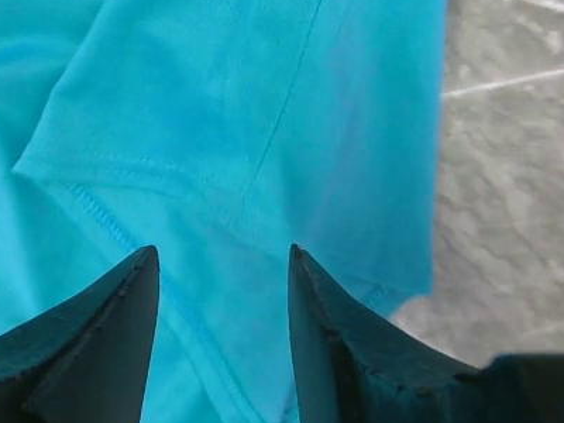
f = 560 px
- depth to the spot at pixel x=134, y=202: 24.4 cm
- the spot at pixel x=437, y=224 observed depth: 25.0 cm
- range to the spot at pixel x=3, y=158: 22.8 cm
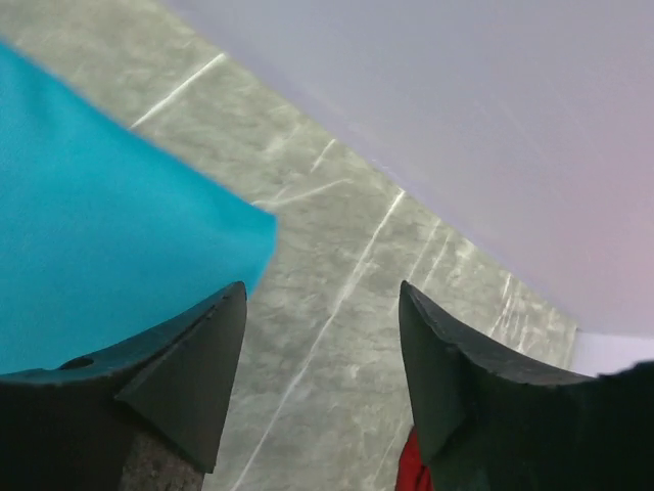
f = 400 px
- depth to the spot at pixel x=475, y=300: 34.4 cm
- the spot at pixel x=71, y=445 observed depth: 5.7 cm
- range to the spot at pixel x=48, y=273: 15.2 cm
